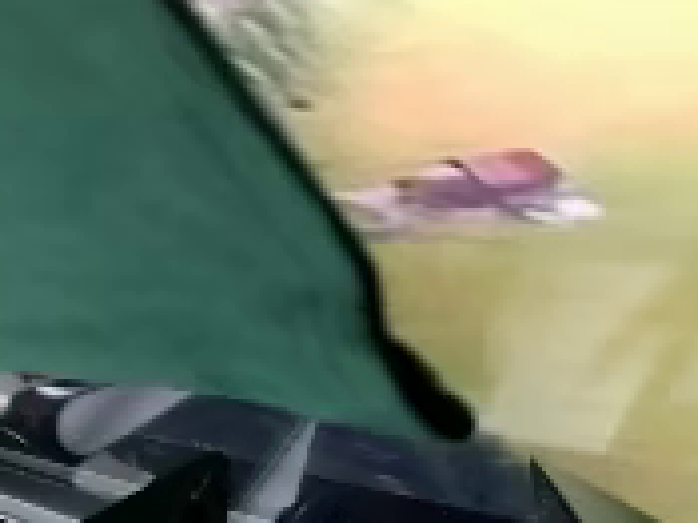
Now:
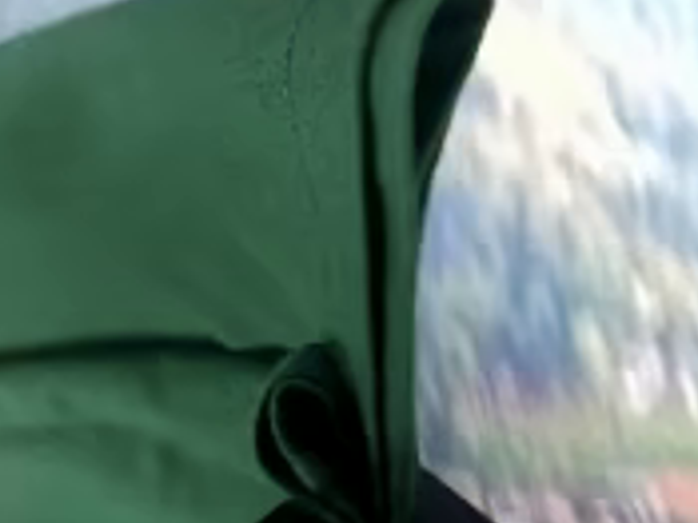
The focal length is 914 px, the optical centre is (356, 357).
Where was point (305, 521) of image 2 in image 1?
on the gripper
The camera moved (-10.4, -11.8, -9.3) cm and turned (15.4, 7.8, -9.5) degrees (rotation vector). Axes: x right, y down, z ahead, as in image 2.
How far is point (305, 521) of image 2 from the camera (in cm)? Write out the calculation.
Match in image 1: it moves with the camera, so can't triangulate
Estimated depth ≈ 13.3 cm
